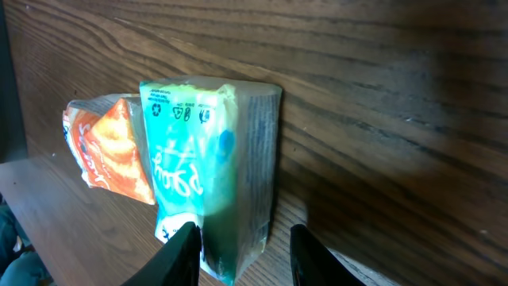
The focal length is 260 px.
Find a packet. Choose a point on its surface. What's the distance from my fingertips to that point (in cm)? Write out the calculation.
Where the fingertips would meet: pixel (251, 236), depth ≈ 9.5 cm
Packet: pixel (210, 115), depth ≈ 7.7 cm
Forward = object depth − fingertip depth = 7.7 − 9.5 = -1.8 cm
Right of the fingertips ≈ -1.2 cm
Down from the fingertips ≈ -4.3 cm
Straight-line distance = √(forward² + right² + down²) = √((-1.8)² + (-1.2)² + (-4.3)²) = 4.8 cm
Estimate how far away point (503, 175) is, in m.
0.064
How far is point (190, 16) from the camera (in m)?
0.114
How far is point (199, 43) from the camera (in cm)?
11.4
